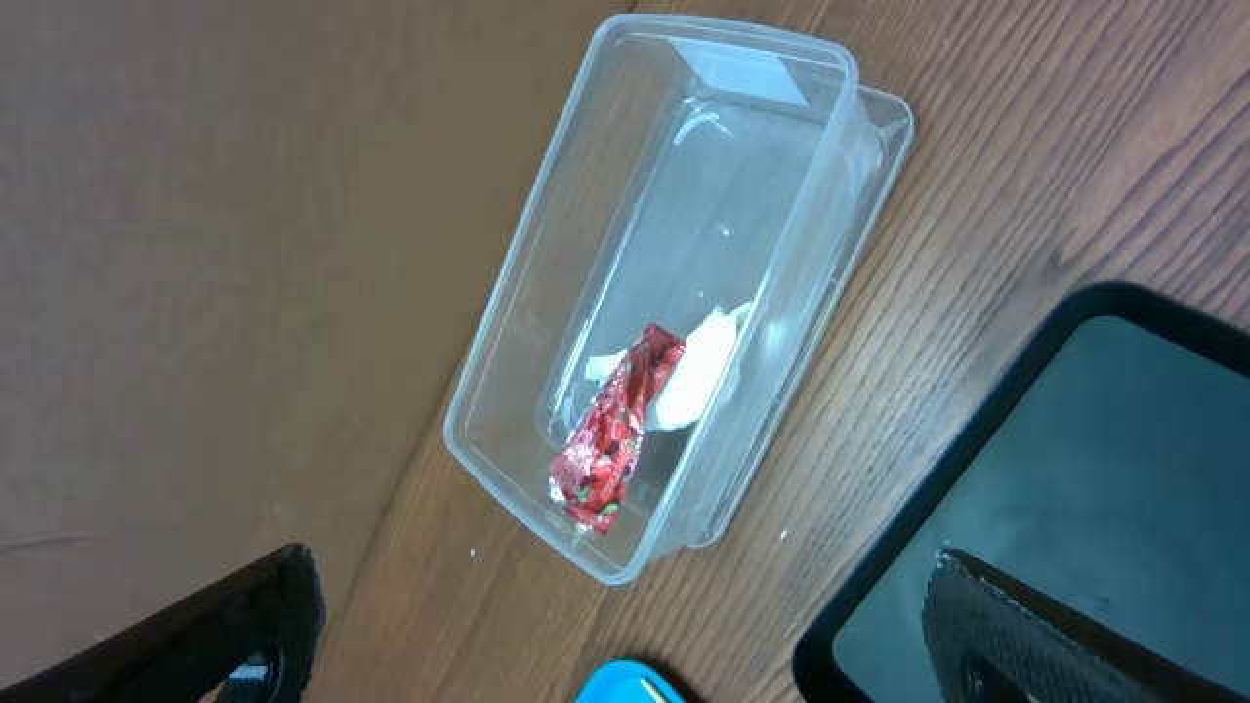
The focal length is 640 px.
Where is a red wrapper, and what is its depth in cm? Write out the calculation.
Pixel: (592, 467)
Edge pixels: (572, 515), (659, 327)
Apparent size = √((659 - 572)² + (515 - 327)²) = 207 px
Physical size ≈ 13.2 cm
Distance = focal length · physical size / apparent size = 640 · 13.2 / 207 = 40.8 cm
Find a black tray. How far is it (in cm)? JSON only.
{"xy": [1122, 301], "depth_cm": 31.0}
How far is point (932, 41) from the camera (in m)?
0.382
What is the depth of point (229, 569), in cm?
54.5
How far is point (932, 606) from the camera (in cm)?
9.3
